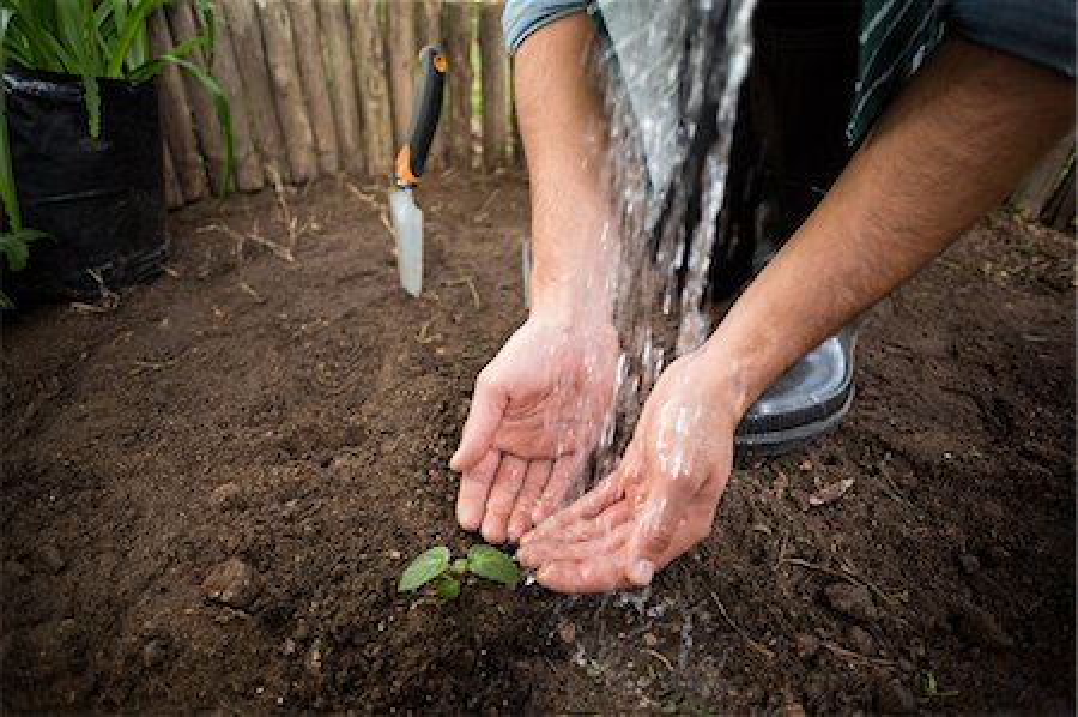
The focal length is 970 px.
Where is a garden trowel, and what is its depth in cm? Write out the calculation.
Location: (415, 169)
Edges: (403, 286), (430, 46)
Size in pixels = √((430 - 403)² + (286 - 46)²) = 242 px
Physical size ≈ 23.0 cm
Distance = focal length × physical size / size in pixels = 970 × 23.0 / 242 = 92.2 cm
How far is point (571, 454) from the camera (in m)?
0.721
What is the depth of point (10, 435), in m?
0.773
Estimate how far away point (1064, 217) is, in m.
1.063
